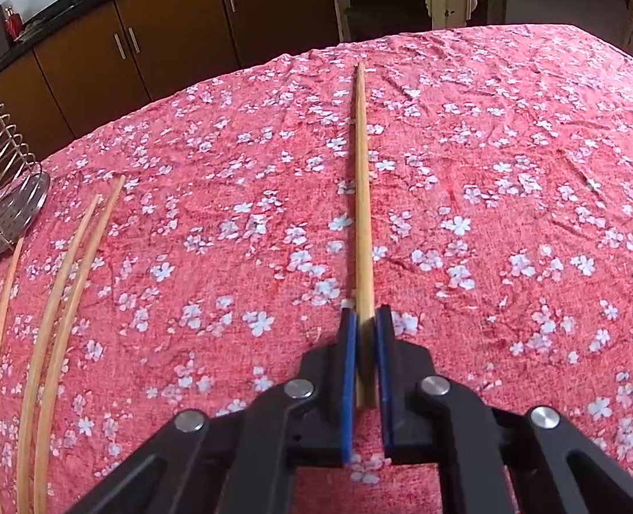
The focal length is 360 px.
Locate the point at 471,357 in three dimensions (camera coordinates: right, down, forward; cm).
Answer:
(5.3, 3.6, 11.2)

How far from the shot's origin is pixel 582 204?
14.0 cm

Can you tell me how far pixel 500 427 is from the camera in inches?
2.50

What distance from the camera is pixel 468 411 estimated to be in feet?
0.210

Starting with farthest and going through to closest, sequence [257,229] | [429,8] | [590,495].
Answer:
[429,8] → [257,229] → [590,495]

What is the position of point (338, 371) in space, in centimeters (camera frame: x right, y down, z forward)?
(0.5, 2.8, 8.4)

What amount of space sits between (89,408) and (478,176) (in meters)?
0.217

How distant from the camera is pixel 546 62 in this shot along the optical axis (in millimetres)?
242

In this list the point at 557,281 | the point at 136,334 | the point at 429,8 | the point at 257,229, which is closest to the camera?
the point at 557,281

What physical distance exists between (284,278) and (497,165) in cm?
12.4

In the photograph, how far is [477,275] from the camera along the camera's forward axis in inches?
5.16

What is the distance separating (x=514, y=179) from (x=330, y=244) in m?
0.101

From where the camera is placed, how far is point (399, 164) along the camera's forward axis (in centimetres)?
17.9

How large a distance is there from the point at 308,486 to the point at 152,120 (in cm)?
28.5

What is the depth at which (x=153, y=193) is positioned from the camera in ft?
0.657

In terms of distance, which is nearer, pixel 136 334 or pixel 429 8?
pixel 136 334

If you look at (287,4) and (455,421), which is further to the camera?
(287,4)

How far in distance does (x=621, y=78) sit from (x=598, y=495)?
37.9 cm

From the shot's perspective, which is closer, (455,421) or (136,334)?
(455,421)

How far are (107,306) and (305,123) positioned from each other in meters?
0.159

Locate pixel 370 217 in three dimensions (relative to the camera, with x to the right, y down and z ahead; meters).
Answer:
(0.024, -0.018, 0.158)

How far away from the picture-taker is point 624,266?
0.115 meters

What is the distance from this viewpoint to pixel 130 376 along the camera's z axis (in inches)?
5.13
